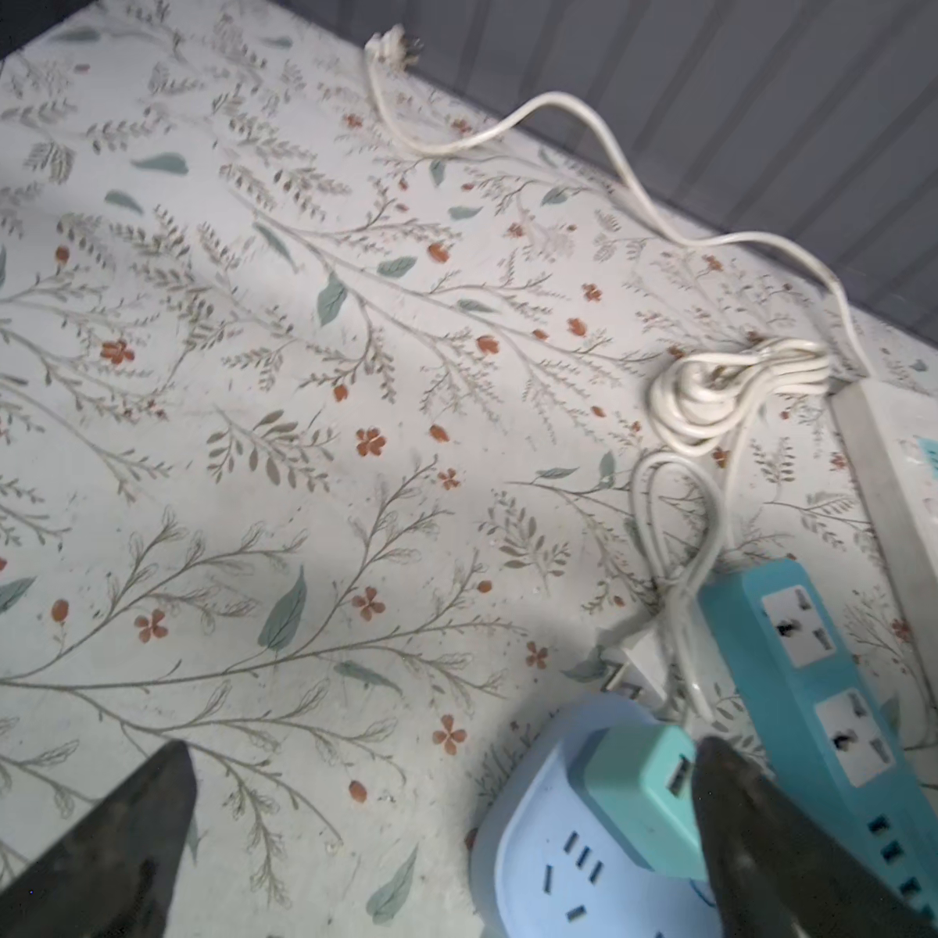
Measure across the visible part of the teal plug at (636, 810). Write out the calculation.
Actual span ≈ 4.9 cm
Edges: (629, 726), (642, 866)
Span in pixels = sqrt((642 - 629)^2 + (866 - 726)^2) = 141 px
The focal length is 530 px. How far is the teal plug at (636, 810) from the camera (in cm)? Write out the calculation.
Distance from the camera = focal length * actual span / span in pixels = 530 * 4.9 / 141 = 18.4 cm
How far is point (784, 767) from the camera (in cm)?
25.7
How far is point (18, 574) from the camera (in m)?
0.204
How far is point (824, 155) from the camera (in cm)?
45.1
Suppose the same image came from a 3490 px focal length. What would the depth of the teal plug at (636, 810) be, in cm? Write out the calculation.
Distance from the camera = focal length * actual span / span in pixels = 3490 * 4.9 / 141 = 121.3 cm
